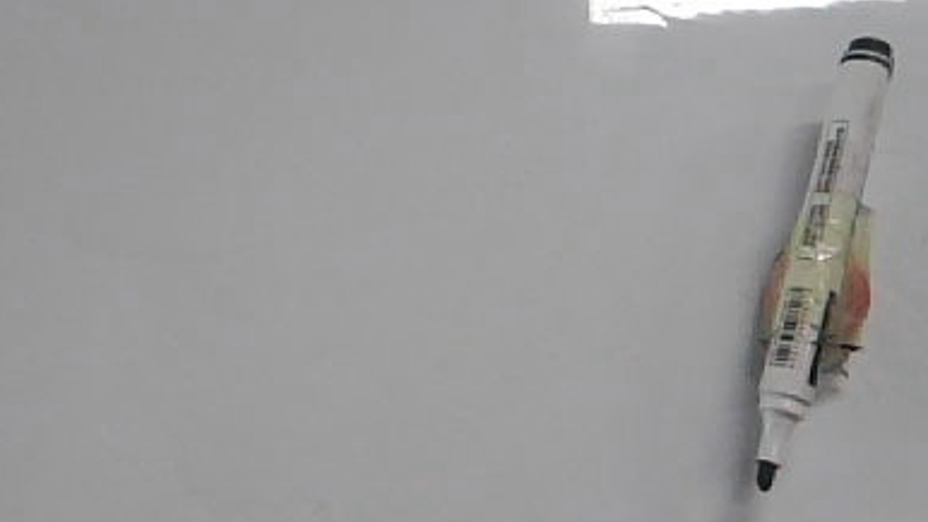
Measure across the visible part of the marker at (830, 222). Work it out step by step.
Physical span: about 13.3 cm
Edges: (757, 476), (883, 41)
Span in the image = sqrt((883 - 757)^2 + (476 - 41)^2) = 453 px
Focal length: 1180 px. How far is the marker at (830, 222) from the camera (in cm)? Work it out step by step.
Distance = focal length * physical span / span in the image = 1180 * 13.3 / 453 = 34.6 cm
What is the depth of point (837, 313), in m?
0.335
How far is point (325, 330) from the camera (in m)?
0.357
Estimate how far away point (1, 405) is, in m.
0.351
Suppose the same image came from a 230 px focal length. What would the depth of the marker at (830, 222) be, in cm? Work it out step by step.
Distance = focal length * physical span / span in the image = 230 * 13.3 / 453 = 6.8 cm
